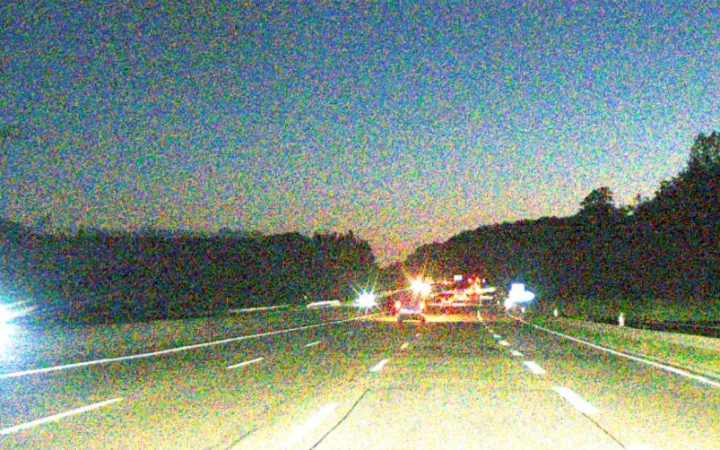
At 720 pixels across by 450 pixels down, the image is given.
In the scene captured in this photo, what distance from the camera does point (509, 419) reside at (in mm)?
19967

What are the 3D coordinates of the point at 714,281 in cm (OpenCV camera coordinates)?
(1764, 270, 7095)

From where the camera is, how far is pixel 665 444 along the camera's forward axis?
16.6m

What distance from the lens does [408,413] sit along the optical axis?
21.0 meters

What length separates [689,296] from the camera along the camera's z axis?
231 ft

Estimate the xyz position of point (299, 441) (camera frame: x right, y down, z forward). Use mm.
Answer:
(-707, 2398, 16851)

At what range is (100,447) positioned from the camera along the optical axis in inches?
635

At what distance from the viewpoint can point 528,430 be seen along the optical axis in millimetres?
18195

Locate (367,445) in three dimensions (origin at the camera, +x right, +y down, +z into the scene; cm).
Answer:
(9, 237, 1626)

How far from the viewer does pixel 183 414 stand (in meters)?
20.8

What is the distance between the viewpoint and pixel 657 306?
235 ft

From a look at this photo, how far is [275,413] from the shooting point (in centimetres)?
2119
